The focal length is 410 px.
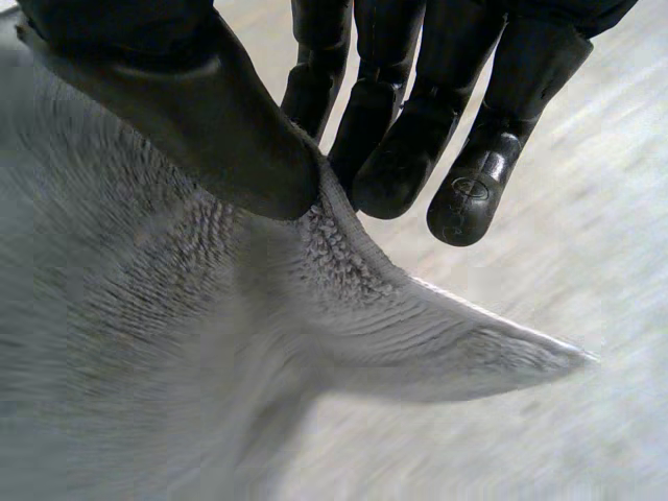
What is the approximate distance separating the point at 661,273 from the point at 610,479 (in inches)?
10.68

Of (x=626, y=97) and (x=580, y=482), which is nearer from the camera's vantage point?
(x=580, y=482)

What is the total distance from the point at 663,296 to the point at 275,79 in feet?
2.048

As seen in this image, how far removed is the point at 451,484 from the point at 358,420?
12.7cm

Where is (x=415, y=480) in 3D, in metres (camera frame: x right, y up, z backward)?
(0.099, -0.269, -0.470)

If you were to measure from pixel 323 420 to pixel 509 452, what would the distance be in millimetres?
222

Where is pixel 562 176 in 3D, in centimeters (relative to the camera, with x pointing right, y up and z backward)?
(33.4, 10.1, -58.8)

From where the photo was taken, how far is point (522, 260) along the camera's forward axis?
1.805 feet

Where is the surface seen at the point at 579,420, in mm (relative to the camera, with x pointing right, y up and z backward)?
(300, -208, -489)

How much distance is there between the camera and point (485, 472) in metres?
0.473

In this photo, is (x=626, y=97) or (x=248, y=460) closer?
(x=248, y=460)

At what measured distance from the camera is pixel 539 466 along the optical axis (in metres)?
0.474

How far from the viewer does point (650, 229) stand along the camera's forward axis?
1.848 feet

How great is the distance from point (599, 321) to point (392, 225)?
0.292 m

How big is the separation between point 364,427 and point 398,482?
70 mm

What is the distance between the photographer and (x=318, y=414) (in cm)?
49.2

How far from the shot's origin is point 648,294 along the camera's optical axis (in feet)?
1.757

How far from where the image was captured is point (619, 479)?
0.470 m

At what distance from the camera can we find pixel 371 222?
0.568m

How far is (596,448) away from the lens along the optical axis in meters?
0.480
